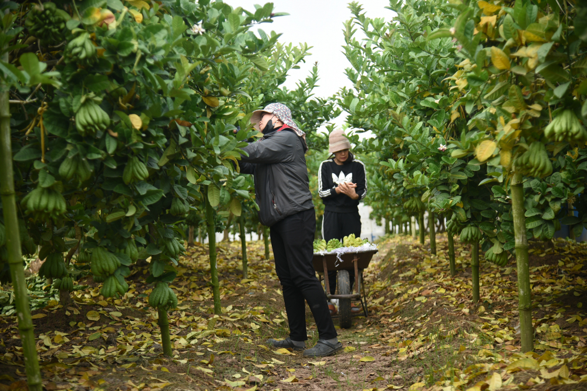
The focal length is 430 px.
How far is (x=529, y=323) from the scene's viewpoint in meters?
2.56

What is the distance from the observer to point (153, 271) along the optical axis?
2506mm

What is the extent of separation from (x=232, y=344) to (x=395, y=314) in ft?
6.77

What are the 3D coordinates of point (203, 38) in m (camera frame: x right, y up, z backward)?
(-0.47, 0.82, -2.26)

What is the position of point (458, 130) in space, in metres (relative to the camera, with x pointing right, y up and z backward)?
(1.46, 0.58, -3.84)

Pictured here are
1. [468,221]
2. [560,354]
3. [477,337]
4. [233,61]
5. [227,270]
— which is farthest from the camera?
[227,270]

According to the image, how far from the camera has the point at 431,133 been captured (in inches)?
166

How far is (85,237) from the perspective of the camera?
2.54 m

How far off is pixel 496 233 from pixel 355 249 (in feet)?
4.55

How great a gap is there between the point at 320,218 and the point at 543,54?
15.1 meters

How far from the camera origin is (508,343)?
2881 millimetres

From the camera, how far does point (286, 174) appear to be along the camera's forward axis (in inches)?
138

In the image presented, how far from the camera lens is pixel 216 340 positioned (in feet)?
11.7

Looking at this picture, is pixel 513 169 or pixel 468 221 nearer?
pixel 513 169

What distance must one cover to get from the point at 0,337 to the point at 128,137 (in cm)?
221

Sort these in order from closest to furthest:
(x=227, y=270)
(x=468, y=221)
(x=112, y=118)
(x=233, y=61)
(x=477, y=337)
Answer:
1. (x=112, y=118)
2. (x=477, y=337)
3. (x=468, y=221)
4. (x=233, y=61)
5. (x=227, y=270)

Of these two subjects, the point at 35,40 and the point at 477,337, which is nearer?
the point at 35,40

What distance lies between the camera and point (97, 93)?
1.90 m

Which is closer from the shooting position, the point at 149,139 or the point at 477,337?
the point at 149,139

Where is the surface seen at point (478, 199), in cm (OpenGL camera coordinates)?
(156, -4, -365)

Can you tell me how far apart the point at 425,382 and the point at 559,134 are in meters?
1.59

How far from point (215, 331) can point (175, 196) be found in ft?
5.70

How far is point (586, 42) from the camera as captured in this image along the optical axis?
70.2 inches
